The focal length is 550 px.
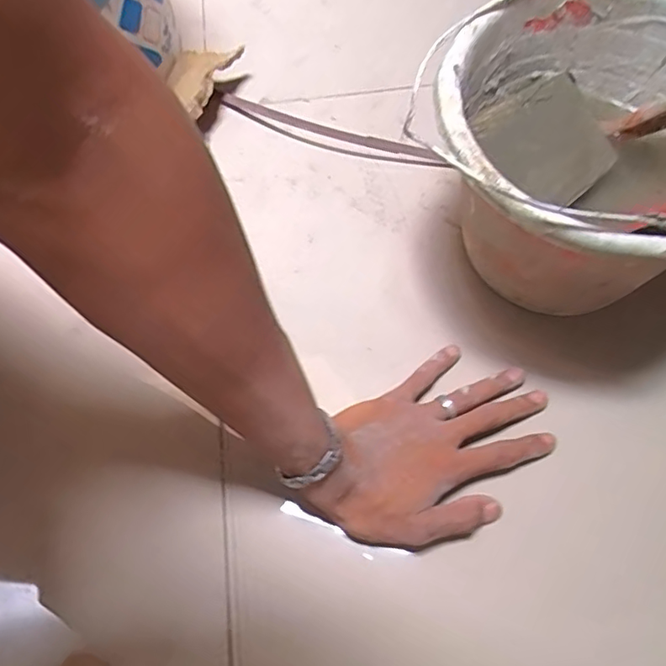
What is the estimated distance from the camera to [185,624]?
0.363 m

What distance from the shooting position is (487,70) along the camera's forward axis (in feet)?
1.377

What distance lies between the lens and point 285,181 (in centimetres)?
54.1

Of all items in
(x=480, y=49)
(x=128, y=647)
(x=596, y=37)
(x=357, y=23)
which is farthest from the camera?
(x=357, y=23)

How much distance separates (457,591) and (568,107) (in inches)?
14.79

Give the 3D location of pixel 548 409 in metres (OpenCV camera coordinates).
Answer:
(0.168, 0.060, 0.417)

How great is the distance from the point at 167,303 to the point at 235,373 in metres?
0.055

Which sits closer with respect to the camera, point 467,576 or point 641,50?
point 467,576

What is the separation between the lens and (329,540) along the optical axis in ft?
1.264

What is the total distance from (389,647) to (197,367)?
230mm

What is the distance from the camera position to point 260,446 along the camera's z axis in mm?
325

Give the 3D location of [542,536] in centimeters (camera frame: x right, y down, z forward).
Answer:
(15.0, 14.6, 38.1)

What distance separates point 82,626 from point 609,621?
1.145 ft

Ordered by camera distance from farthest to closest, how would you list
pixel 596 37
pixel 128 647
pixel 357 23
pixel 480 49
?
1. pixel 357 23
2. pixel 596 37
3. pixel 480 49
4. pixel 128 647

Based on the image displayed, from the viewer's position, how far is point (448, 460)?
0.377 metres

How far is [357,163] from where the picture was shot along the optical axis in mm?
547

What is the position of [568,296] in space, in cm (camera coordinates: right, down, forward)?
(17.7, -2.7, 40.4)

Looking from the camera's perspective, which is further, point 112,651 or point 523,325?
point 523,325

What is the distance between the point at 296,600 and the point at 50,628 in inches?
6.33

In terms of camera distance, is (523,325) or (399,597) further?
(523,325)

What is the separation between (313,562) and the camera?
38.0 centimetres

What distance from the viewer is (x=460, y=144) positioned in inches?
13.21

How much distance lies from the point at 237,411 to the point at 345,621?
0.564 feet
